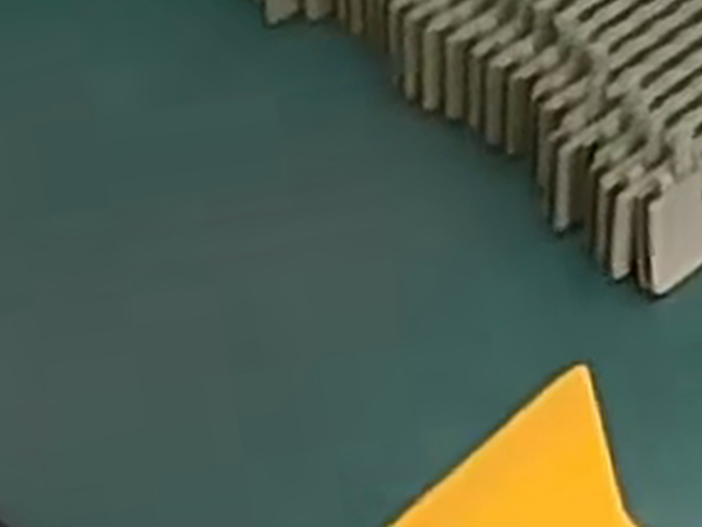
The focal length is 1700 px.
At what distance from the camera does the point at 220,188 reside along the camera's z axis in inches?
23.23

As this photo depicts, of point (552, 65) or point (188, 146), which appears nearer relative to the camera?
point (552, 65)

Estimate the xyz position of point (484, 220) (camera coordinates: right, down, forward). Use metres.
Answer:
(0.047, -0.015, 0.598)

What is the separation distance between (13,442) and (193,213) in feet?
0.320

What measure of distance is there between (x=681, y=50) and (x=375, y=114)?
12.5cm

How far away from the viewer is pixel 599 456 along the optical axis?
19.20 inches

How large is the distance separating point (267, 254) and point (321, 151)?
0.133 ft

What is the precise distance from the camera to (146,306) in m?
0.580

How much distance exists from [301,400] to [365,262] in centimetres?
5.3

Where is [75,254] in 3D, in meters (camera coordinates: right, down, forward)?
(-0.091, -0.003, 0.574)

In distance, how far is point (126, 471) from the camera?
57.3 cm

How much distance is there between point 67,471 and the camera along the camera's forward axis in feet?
1.853

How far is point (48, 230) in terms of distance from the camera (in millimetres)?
572

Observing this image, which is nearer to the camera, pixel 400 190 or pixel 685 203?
pixel 685 203

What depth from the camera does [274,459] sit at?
0.586 m

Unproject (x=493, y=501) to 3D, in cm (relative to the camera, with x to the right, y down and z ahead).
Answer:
(4.1, 6.8, 48.3)

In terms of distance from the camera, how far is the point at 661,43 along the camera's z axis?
517 mm

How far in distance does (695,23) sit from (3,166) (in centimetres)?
22.8

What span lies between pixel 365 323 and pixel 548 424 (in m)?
0.117

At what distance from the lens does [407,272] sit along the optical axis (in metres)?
0.597
